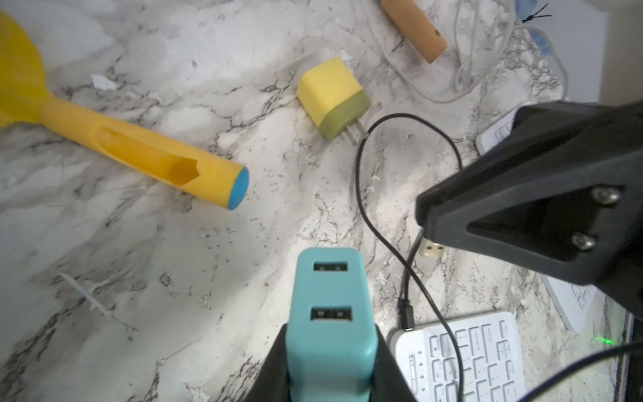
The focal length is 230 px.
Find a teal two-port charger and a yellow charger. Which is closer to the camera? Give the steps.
Teal two-port charger: pixel (330, 307), depth ≈ 7.1 cm
Yellow charger: pixel (330, 96), depth ≈ 16.6 cm
Depths: 7.1 < 16.6
Closer: teal two-port charger
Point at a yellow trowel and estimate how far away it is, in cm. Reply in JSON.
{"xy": [139, 152], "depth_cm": 12.0}
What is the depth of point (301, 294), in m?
0.074
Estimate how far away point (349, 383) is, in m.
0.064
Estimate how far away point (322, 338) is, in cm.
6.3
